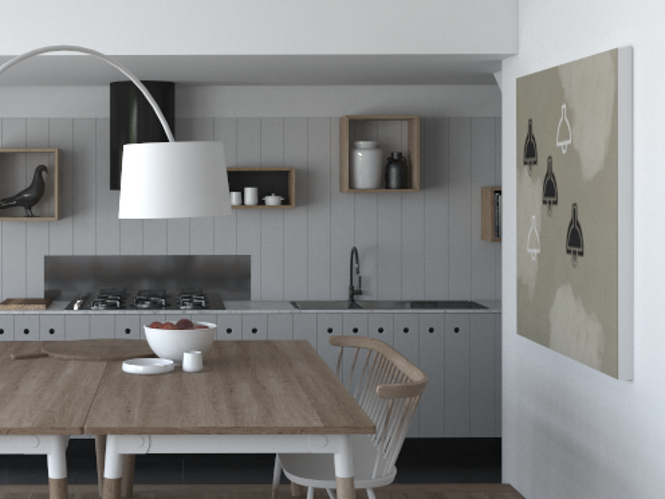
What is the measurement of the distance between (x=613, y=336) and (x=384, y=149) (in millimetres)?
3423

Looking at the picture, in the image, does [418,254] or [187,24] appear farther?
[418,254]

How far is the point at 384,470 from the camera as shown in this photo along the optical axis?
4.41 metres

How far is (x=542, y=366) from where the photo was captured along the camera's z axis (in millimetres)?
5653

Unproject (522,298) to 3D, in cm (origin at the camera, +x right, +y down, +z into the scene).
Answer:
(88, 22, 574)

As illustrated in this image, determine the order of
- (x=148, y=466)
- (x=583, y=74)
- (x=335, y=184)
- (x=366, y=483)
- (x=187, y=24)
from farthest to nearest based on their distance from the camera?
(x=335, y=184)
(x=148, y=466)
(x=187, y=24)
(x=583, y=74)
(x=366, y=483)

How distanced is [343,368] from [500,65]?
6.72ft

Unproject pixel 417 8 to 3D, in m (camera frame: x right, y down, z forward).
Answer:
(0.41, -1.18, 5.86)

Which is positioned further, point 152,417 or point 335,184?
point 335,184

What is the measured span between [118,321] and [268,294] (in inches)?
43.8

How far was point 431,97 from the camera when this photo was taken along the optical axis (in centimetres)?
783

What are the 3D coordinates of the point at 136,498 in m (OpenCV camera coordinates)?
(-0.94, 1.20, 5.73)

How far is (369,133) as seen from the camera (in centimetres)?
778

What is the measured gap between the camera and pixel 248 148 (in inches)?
303

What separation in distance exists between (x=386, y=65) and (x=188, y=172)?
2.22 m

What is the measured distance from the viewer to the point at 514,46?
5.93 metres

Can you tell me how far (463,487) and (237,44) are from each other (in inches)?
97.3

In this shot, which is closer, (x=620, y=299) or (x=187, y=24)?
(x=620, y=299)

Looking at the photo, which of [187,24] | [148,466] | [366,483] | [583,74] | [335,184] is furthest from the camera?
[335,184]

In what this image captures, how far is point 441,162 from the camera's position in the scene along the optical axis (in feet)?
25.8

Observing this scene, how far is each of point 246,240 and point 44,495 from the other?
2503 mm

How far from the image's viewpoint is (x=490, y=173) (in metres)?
7.90

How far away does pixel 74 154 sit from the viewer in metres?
7.54
